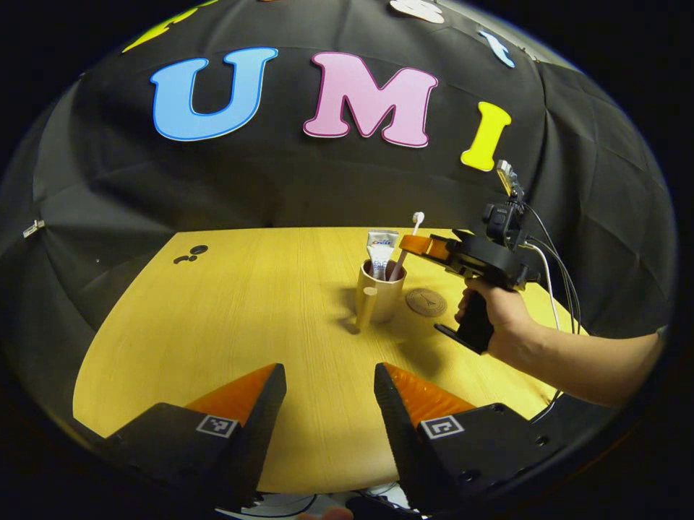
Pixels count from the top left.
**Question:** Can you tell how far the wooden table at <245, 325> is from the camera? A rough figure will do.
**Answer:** 349 millimetres

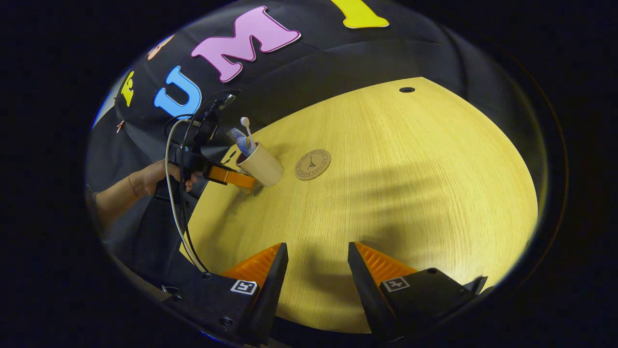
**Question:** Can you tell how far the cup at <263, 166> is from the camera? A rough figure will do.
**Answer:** 324 millimetres

